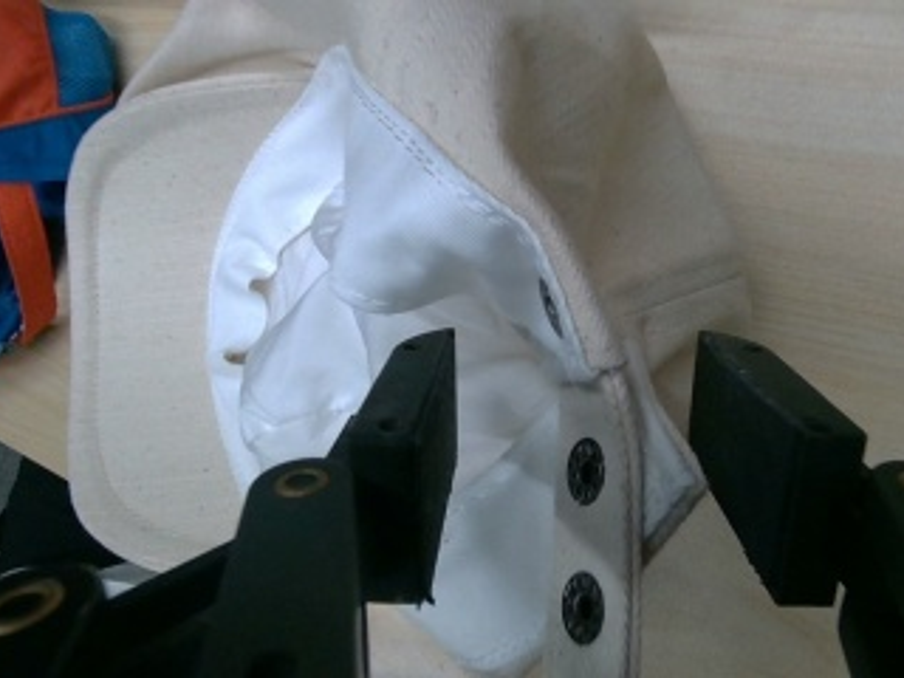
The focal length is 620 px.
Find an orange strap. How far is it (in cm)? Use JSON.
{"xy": [12, 199], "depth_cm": 24.8}
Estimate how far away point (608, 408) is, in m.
0.075
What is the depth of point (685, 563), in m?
0.168
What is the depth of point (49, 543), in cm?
38.1
